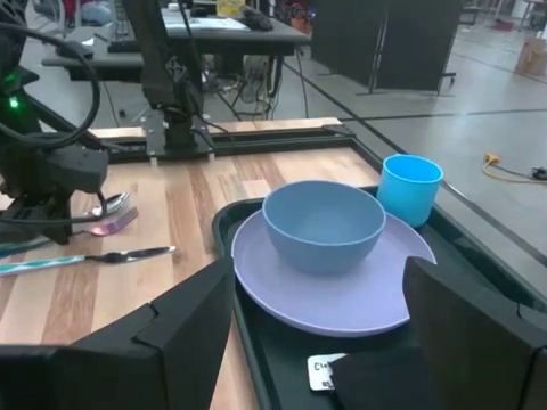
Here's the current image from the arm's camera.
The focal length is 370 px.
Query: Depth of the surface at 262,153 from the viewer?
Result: around 766 millimeters
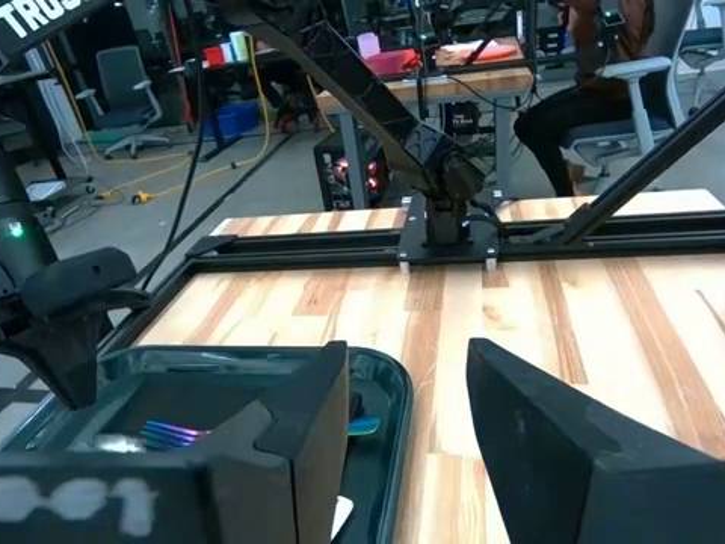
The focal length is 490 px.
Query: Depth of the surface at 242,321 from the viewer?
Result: around 580 millimeters
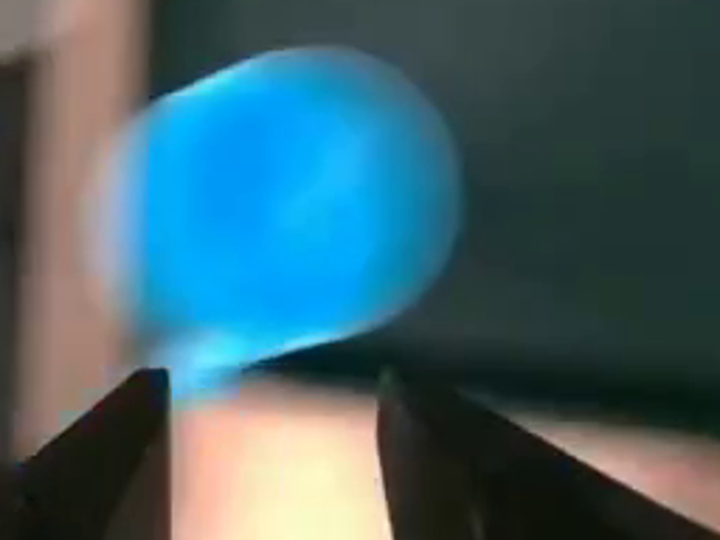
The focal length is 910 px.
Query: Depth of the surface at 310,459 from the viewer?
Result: around 367 millimeters
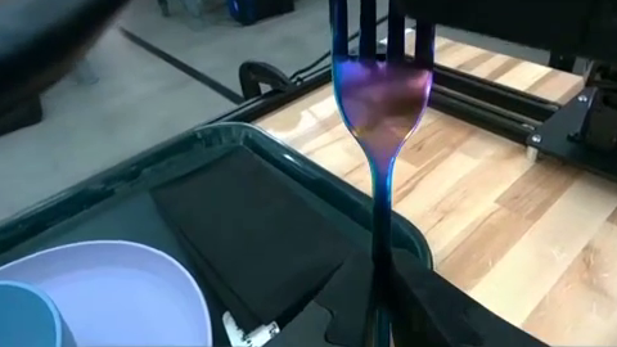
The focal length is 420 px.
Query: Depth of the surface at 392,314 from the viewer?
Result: around 90 millimeters
